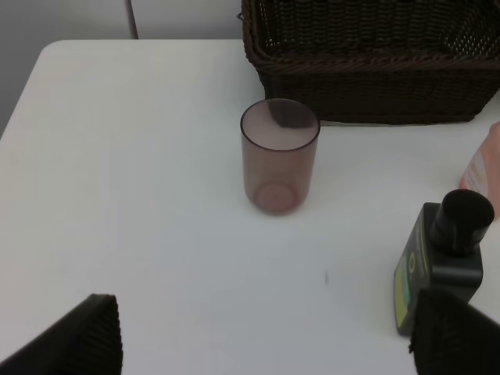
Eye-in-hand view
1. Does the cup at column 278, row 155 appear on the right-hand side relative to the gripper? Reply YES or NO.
YES.
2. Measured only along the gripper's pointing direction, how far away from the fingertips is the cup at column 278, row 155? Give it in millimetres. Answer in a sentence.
Moving straight along its axis, the tool tip reaches the level of the cup at column 278, row 155 after 272 mm.
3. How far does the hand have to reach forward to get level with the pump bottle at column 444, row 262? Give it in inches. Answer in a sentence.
The axial distance from the jaws to the pump bottle at column 444, row 262 is 6.5 in.
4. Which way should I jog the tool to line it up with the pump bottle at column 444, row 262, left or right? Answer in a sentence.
Horizontally, the pump bottle at column 444, row 262 is offset from the gripper to the right.
